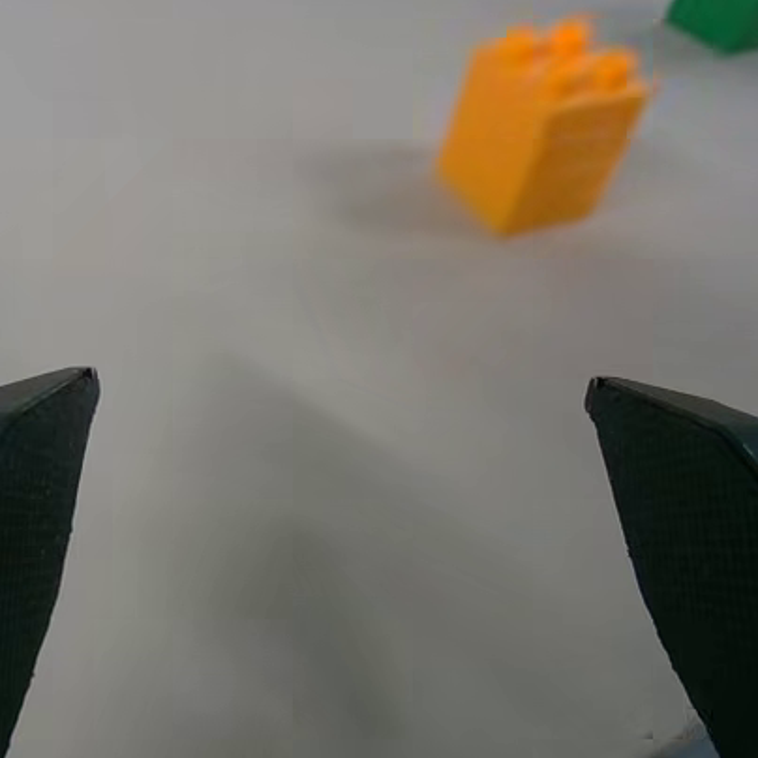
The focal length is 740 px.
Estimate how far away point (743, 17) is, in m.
0.273
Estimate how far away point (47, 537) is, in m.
0.081
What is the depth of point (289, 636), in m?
0.115
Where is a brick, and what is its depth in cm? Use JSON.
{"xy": [545, 122], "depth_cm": 17.4}
